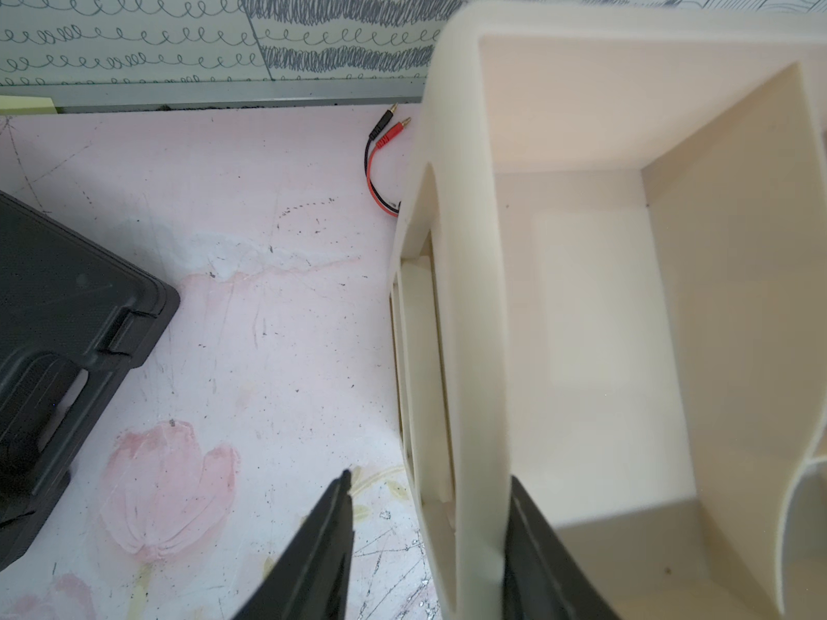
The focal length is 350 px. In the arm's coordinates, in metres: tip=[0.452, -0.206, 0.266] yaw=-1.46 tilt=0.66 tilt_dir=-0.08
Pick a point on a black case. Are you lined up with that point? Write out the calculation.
Black case: at (46, 308)
Going straight down, the gripper lands at: (386, 406)
Offset right in the picture ≈ -0.245 m
Offset up in the picture ≈ 0.073 m
Picture right, in the arm's axes = (cos(yaw), sin(yaw)) = (cos(-1.46), sin(-1.46)) = (0.111, -0.994)
Picture up, in the arm's axes = (-sin(yaw), cos(yaw)) = (0.994, 0.111)
Move = offset right · picture right + offset up · picture up = -0.245 · (0.111, -0.994) + 0.073 · (0.994, 0.111) = (0.045, 0.252) m
New position = tip + move = (0.452, -0.206) + (0.045, 0.252) = (0.497, 0.046) m
Length of the move = √(0.045² + 0.252²) = 0.256 m
Lined up (within 0.02 m)? 0.256 ≥ 0.02, so no
